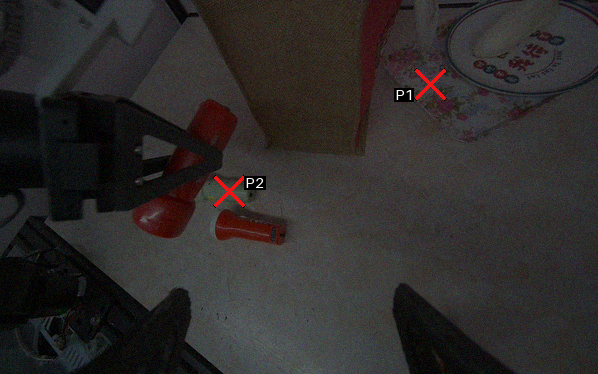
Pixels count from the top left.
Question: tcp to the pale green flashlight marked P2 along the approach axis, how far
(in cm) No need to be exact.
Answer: 25 cm.

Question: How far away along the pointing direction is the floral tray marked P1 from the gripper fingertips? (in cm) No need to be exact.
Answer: 34 cm.

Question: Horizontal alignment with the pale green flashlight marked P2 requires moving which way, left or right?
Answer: Left.

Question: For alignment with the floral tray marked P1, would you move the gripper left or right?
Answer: Right.

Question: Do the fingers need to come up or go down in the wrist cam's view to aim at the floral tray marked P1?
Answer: Up.

